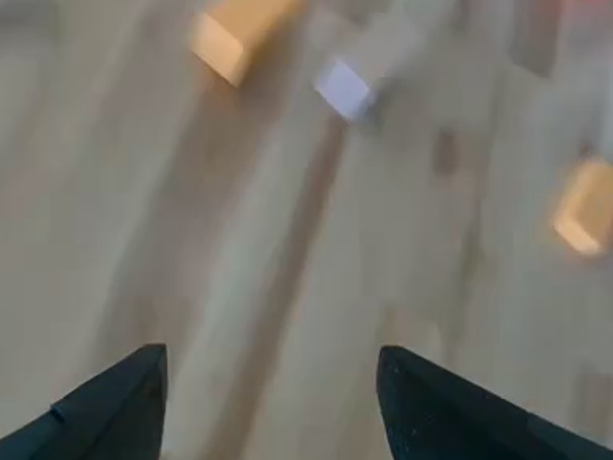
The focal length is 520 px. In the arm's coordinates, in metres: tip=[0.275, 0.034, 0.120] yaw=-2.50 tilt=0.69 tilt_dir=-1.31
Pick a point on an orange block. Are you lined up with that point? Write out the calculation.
Orange block: pixel (596, 197)
Where the gripper would land, going straight down: (169, 406)
Gap right in the picture ≈ 0.270 m
Gap up in the picture ≈ 0.133 m
Picture right, in the arm's axes = (cos(yaw), sin(yaw)) = (cos(-2.50), sin(-2.50)) = (-0.801, -0.598)
Picture up, in the arm's axes = (-sin(yaw), cos(yaw)) = (0.598, -0.801)
Move = gap right × picture right + gap up × picture up = 0.270 × (-0.801, -0.598) + 0.133 × (0.598, -0.801) = (-0.137, -0.268) m
Goal = tip + move = (0.275, 0.034) + (-0.137, -0.268) = (0.138, -0.234) m
Distance to move = √((-0.137)² + (-0.268)²) = 0.301 m
Lined up (within 0.02 m)? 0.301 ≥ 0.02, so no
